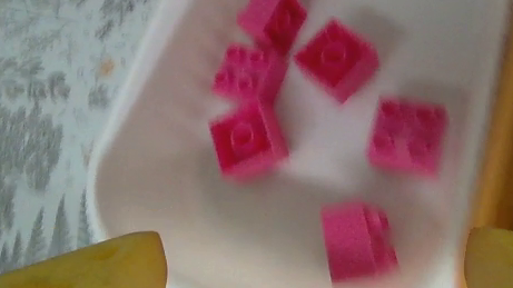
> How far does the white tray located at (175, 42) sit to either side of the jaws?
A. left 7.1 cm
B. right 7.1 cm
A
> how far is the white tray located at (175, 42) in front of gripper along the direction its pointing
A. 14.9 cm
B. 23.4 cm
C. 36.8 cm
D. 57.9 cm
A
